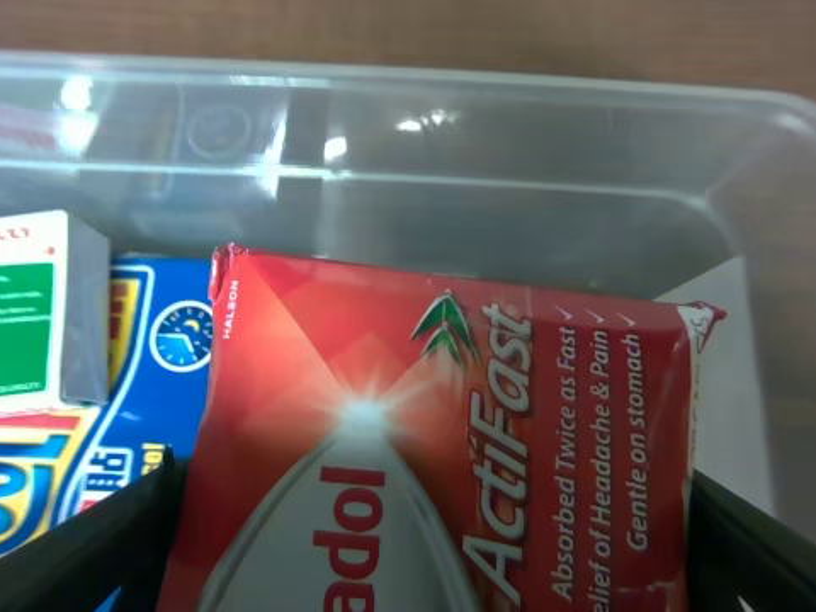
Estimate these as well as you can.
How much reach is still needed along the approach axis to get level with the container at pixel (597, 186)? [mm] The approach depth from the fingertips to the container at pixel (597, 186) is about 62 mm.
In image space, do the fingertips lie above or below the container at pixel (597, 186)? In the frame, the fingertips are below the container at pixel (597, 186).
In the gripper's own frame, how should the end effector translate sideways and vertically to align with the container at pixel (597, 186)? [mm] The sideways and vertical offset from the gripper's axis to the container at pixel (597, 186) is 41 mm to the right and 41 mm up.
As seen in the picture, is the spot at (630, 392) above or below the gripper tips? In the picture, the spot at (630, 392) is above the gripper tips.
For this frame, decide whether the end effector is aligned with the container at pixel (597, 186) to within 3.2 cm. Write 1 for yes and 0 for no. 0
